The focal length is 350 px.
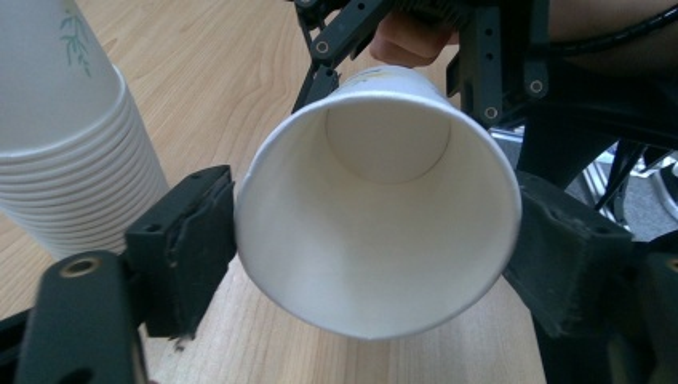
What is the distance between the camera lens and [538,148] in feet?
1.224

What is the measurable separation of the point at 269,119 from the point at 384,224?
0.200 metres

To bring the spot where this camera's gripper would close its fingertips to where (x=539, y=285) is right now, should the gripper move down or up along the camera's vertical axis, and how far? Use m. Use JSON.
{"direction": "down", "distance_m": 0.021}

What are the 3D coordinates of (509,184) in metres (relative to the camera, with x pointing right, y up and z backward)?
(0.040, 0.002, -0.082)

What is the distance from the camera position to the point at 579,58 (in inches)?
12.12

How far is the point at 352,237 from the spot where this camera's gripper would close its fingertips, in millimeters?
20

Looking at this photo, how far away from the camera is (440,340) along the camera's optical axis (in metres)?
0.201

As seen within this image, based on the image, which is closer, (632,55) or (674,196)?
(632,55)

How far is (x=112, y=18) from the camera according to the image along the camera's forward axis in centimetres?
37.2

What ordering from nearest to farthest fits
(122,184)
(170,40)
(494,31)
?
(494,31), (122,184), (170,40)

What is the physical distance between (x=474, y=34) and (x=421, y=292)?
10.8 centimetres

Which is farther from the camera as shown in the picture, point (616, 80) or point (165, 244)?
point (616, 80)

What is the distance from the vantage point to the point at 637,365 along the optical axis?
0.064 m

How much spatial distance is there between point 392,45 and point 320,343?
0.557ft

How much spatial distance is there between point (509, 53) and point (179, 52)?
0.318 m

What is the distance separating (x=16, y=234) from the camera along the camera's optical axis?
0.688ft

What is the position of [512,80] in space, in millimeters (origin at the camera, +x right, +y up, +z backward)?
(73, 47, -146)

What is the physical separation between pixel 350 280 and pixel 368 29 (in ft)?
0.343

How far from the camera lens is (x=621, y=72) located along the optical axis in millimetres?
307

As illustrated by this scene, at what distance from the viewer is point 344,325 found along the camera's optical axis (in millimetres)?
96

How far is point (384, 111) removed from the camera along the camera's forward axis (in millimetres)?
136

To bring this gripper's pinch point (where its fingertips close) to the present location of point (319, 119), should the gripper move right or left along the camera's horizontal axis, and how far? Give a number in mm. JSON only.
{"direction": "left", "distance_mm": 18}

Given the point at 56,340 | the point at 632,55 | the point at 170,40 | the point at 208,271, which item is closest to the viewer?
the point at 56,340

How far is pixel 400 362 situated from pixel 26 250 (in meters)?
0.227

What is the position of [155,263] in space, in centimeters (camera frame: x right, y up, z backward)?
(-3.7, -1.4, -7.0)

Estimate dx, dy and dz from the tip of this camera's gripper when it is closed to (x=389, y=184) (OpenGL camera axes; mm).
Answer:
(13, 5, -48)

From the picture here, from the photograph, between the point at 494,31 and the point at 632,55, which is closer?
the point at 494,31
